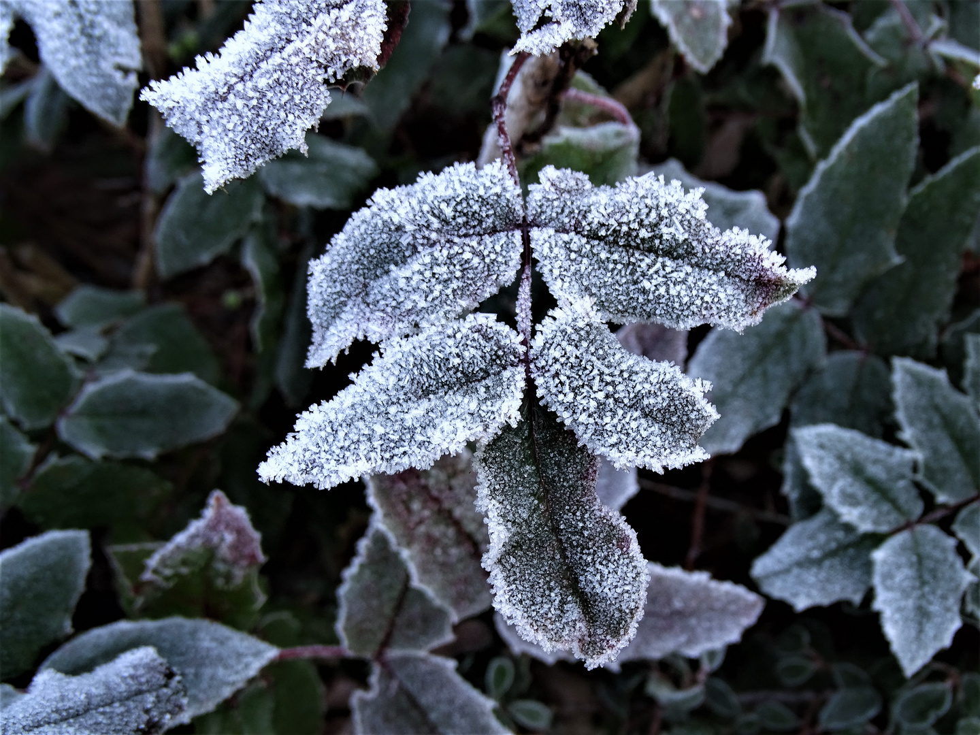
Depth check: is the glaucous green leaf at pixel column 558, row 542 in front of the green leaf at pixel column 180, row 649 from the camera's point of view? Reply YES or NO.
YES
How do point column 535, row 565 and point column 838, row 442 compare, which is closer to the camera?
point column 535, row 565
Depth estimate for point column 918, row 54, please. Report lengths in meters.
0.337 meters
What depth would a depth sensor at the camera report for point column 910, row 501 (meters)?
0.302 meters
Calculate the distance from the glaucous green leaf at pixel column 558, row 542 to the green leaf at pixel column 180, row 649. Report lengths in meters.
0.115 meters
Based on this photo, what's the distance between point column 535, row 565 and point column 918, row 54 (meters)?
0.220 meters
